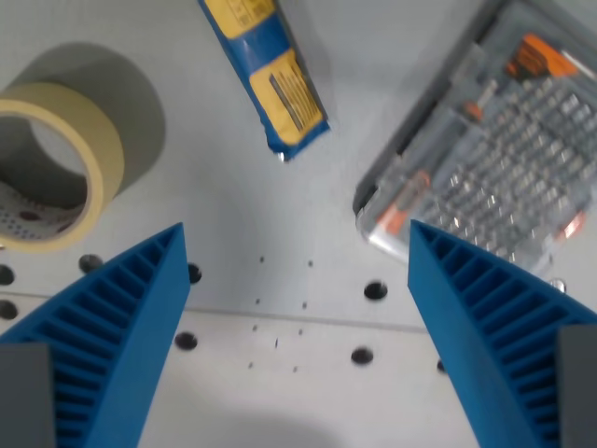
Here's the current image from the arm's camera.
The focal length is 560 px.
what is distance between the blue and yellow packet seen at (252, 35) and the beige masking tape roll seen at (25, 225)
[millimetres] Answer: 188 mm.
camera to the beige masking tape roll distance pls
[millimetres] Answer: 363 mm.
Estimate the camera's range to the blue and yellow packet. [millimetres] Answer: 320 mm.
